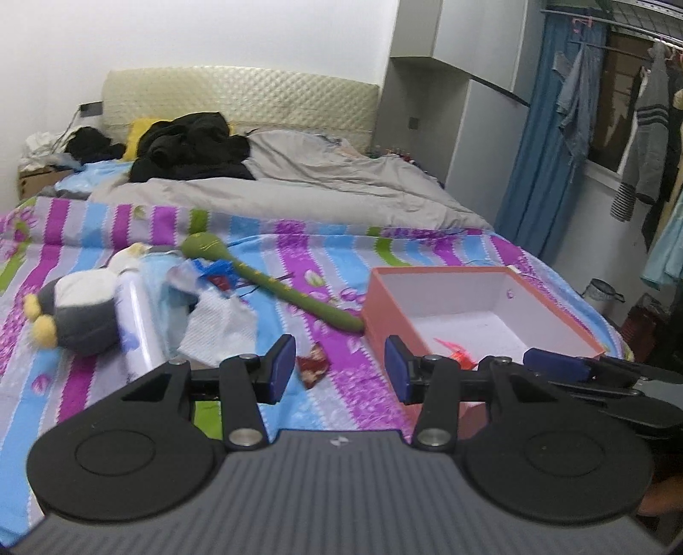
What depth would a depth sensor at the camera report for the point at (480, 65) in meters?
~1.708 m
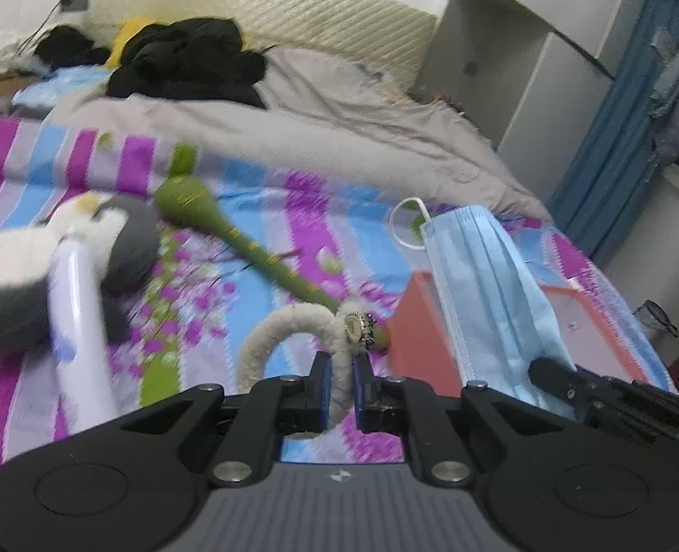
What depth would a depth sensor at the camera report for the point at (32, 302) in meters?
~0.294 m
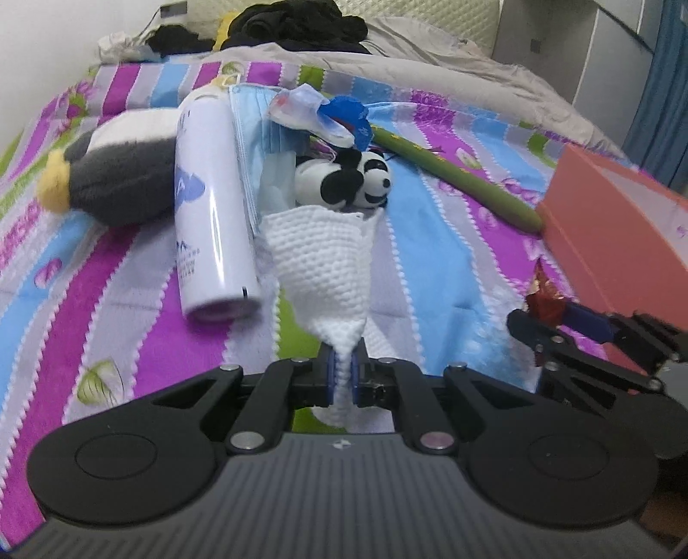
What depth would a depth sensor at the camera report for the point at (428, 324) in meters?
~0.244 m
